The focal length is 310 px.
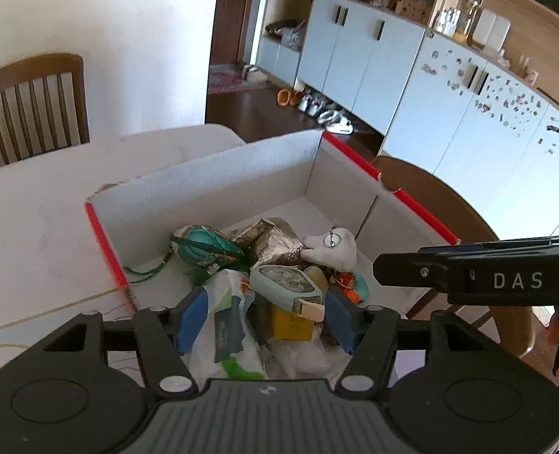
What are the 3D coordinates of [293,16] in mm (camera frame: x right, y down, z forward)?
(153, -2033, 2495)

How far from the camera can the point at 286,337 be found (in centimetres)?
23.7

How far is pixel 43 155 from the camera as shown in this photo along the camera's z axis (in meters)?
0.390

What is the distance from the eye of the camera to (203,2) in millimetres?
905

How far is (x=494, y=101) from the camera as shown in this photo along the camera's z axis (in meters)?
1.230

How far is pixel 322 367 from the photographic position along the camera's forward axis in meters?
0.255

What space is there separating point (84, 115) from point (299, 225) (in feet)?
2.996

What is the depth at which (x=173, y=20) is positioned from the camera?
900 mm

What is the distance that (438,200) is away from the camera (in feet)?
1.641

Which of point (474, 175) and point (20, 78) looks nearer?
point (20, 78)

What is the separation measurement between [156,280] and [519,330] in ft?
1.634

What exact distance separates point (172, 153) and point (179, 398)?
44.5cm

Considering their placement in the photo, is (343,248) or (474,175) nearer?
(343,248)

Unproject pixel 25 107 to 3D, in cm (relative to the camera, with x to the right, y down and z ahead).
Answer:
(-85.5, -40.2, 72.2)

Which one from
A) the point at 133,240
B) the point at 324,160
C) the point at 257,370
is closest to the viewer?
the point at 257,370

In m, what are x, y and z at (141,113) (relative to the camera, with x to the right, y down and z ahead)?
(-0.557, -0.459, 1.104)

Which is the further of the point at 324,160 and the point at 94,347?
the point at 324,160

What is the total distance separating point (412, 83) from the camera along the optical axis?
1.594 m

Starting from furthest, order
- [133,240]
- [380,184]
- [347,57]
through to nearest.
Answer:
1. [347,57]
2. [380,184]
3. [133,240]

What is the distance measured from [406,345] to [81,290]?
0.306 m

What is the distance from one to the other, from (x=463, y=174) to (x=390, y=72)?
769 millimetres

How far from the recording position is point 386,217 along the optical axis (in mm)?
332

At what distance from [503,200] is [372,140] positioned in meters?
1.098
